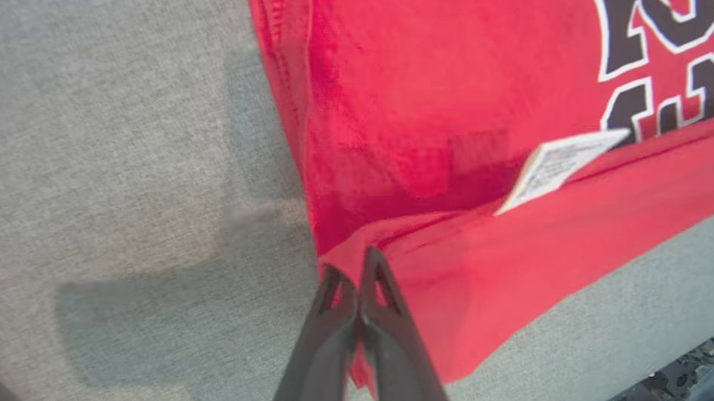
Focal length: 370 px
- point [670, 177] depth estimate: 17.3 centimetres
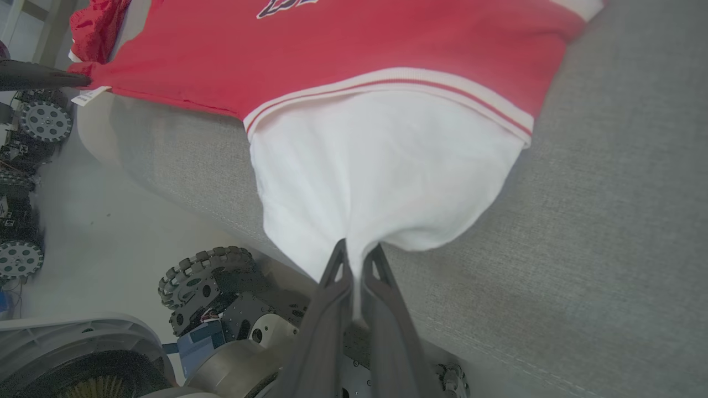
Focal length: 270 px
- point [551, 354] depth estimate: 13.1 centimetres
